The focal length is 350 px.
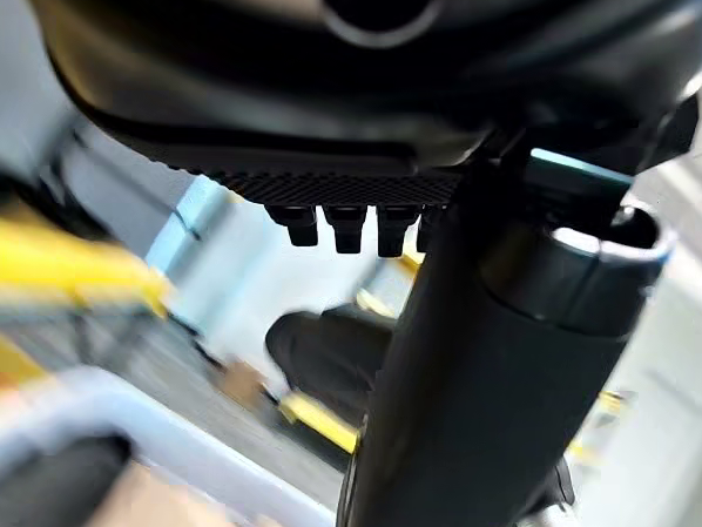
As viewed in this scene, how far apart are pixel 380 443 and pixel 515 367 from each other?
4.0 centimetres

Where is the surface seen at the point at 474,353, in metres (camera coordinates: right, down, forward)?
(0.022, 0.016, 0.062)

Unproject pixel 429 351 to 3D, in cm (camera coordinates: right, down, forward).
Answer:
(1.6, 1.8, 6.9)

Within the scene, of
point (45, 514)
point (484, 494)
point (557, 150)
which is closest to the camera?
point (557, 150)

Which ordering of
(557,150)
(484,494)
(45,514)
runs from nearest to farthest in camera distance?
(557,150) < (484,494) < (45,514)

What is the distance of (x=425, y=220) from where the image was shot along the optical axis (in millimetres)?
134

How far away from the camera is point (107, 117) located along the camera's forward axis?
0.063 m

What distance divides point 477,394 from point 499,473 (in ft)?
0.070

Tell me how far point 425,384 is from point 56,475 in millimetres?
579

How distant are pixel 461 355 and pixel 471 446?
22 mm

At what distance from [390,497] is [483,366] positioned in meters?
0.046

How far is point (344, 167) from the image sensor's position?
0.207ft

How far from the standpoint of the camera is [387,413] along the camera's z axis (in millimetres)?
81

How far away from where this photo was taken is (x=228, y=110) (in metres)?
0.057

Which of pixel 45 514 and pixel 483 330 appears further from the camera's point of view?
pixel 45 514

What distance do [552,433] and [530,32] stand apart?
6.8 cm

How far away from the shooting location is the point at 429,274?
69 mm

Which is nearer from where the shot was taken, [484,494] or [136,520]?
[484,494]

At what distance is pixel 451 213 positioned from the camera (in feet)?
0.208

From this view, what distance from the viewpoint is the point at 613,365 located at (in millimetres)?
60

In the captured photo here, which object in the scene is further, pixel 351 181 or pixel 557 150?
pixel 351 181

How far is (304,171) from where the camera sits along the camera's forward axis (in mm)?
68

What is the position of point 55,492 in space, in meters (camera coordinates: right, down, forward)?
(-0.348, 0.271, 0.426)
